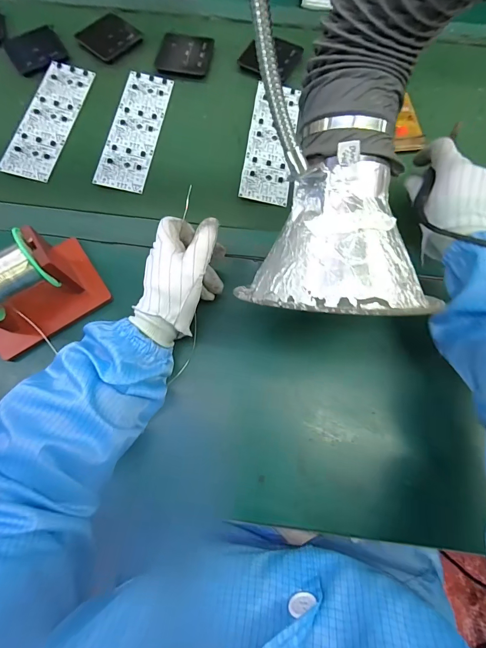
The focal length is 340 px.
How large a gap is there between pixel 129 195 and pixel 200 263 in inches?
7.88

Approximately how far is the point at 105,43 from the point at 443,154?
1.775 ft

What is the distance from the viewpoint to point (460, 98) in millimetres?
535

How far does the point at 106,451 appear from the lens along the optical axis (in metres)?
0.31

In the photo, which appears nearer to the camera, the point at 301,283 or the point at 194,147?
the point at 301,283

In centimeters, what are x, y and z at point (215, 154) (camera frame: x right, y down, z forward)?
(-4.1, -25.1, 50.0)

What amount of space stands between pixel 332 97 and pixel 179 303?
8.55 inches

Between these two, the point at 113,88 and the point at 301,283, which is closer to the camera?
the point at 301,283

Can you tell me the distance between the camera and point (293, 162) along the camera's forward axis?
24.3 centimetres

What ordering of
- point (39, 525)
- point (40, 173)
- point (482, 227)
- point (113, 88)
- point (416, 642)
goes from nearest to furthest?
point (416, 642)
point (39, 525)
point (482, 227)
point (40, 173)
point (113, 88)

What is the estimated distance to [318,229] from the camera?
9.95 inches

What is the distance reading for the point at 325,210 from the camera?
0.25m

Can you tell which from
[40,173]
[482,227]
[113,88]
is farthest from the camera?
[113,88]

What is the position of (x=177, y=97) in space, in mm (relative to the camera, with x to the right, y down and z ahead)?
(-101, -348, 520)

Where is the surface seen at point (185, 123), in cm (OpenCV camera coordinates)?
(-8.7, -30.3, 50.9)

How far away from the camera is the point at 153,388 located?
343 millimetres

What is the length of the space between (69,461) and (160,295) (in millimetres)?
171

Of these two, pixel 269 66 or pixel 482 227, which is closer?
pixel 269 66

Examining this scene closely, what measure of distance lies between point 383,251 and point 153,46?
549mm

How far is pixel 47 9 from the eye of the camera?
56.1 centimetres

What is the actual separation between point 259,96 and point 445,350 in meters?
0.45

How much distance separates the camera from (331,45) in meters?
0.25

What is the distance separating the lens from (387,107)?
250 mm
